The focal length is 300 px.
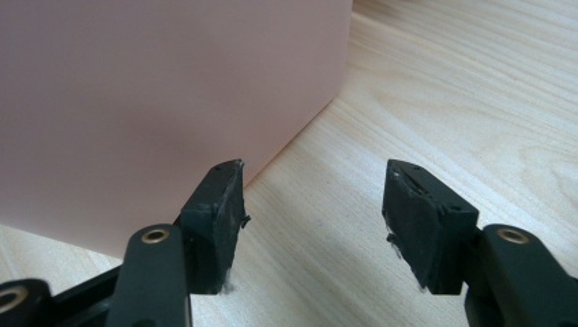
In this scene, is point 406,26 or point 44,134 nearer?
point 44,134

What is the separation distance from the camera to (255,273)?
0.420ft

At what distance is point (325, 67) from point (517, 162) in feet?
0.336

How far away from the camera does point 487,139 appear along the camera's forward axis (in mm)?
148

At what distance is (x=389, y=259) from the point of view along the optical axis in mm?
125

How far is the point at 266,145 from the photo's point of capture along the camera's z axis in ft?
0.463

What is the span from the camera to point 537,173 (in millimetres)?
137

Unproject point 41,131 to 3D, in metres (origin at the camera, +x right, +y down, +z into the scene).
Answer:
(-0.053, -0.007, 0.063)

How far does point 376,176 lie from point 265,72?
0.242 ft

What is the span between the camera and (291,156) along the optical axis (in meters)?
0.155

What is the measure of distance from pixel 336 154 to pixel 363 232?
0.042 metres

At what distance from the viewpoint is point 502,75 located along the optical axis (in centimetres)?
16.6

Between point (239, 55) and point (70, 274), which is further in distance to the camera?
point (70, 274)

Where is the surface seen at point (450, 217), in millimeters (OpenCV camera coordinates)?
(37, 12, 67)

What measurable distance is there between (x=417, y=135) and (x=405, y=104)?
0.021m

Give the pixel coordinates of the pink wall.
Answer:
(150,102)

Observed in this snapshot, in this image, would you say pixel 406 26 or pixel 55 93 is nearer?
pixel 55 93

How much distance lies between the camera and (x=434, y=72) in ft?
0.564
